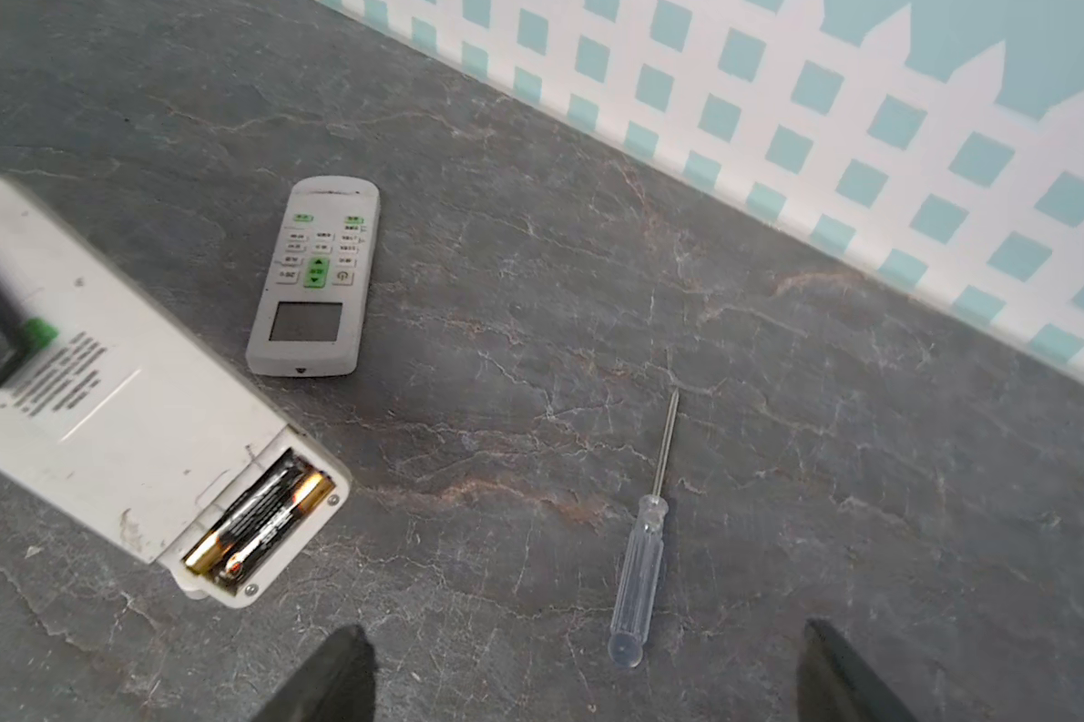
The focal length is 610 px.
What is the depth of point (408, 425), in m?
0.332
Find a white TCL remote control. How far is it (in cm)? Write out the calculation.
Position in the image: (305, 333)
Edge pixels: (268, 270), (366, 285)
Size in the image = sqrt((366 - 268)^2 + (285 - 270)^2) = 99 px
Physical size: about 5.6 cm
Depth = focal length * physical size / size in the image = 610 * 5.6 / 99 = 34.5 cm
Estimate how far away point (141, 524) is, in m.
0.184
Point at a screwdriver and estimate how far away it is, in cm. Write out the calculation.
Position in the image: (639, 573)
Edge pixels: (621, 666), (677, 389)
Size in the image = sqrt((677 - 621)^2 + (666 - 389)^2) = 283 px
Physical size: about 14.1 cm
Depth = focal length * physical size / size in the image = 610 * 14.1 / 283 = 30.4 cm
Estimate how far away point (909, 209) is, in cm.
46.5
